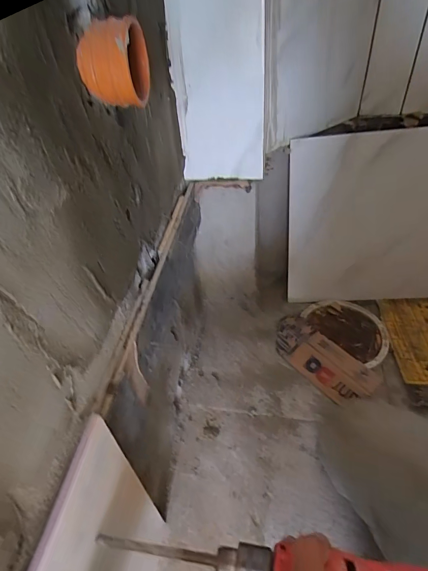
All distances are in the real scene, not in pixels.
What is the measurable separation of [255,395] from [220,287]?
260mm

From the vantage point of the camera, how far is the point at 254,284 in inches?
33.29

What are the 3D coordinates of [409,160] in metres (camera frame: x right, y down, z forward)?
(0.381, -0.243, 0.709)

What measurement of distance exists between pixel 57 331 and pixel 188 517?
470mm

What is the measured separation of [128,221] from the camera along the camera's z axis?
1.378ft

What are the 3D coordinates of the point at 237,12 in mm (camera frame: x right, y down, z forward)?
(41, -483, 644)

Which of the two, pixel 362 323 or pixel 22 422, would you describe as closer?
pixel 22 422

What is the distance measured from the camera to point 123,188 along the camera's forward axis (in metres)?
0.405

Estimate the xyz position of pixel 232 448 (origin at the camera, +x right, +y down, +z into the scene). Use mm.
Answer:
(34, 303, 677)

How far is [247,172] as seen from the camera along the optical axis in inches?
24.76

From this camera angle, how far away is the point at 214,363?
805mm

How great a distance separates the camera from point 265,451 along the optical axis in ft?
2.200

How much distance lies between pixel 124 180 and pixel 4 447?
282 millimetres

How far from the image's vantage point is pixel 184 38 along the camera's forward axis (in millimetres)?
781

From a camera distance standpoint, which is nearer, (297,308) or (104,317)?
(104,317)

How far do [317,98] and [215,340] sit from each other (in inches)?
31.25

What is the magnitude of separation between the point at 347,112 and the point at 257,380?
935 mm

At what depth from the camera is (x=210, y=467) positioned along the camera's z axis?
65.6cm

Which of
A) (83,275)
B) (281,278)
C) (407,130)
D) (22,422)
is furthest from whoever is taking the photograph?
(281,278)

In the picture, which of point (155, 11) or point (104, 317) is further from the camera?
point (155, 11)

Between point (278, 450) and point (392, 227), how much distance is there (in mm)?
537

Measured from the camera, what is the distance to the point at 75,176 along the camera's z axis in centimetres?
30.5

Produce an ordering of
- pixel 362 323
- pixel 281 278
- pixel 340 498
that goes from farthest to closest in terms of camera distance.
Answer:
pixel 281 278, pixel 362 323, pixel 340 498
